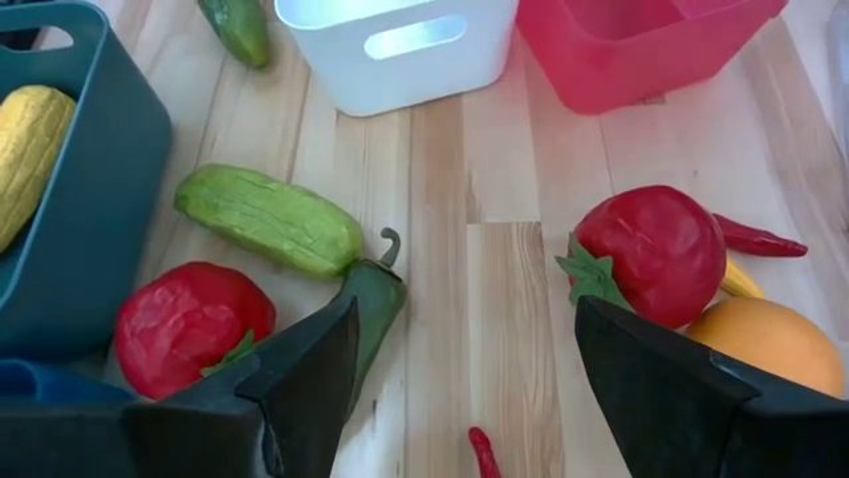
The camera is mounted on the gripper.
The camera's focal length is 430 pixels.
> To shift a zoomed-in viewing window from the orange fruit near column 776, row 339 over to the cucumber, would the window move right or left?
left
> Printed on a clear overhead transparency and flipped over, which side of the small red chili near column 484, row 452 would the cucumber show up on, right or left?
right
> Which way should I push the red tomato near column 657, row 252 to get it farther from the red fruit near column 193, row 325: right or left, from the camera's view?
right
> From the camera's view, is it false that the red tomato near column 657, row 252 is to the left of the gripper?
yes
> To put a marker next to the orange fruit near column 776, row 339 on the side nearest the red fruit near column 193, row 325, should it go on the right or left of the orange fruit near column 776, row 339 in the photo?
left
